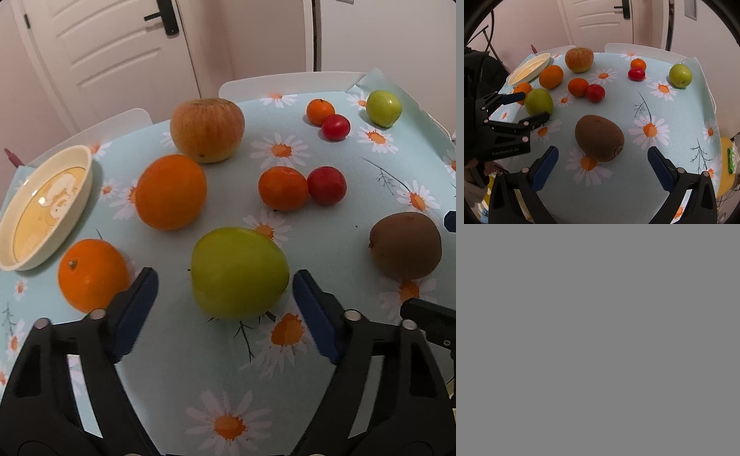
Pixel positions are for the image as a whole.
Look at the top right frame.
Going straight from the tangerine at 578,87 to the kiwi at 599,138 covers 10.6 cm.
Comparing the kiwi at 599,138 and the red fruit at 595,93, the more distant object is the red fruit.
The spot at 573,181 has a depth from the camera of 11.4 cm.
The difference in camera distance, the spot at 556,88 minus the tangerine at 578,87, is 5.1 cm.
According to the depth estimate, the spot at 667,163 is 7.0 cm from the camera.
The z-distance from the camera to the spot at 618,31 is 82.6 cm.
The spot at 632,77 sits 19.7 cm from the camera.
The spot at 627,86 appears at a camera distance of 19.5 cm.
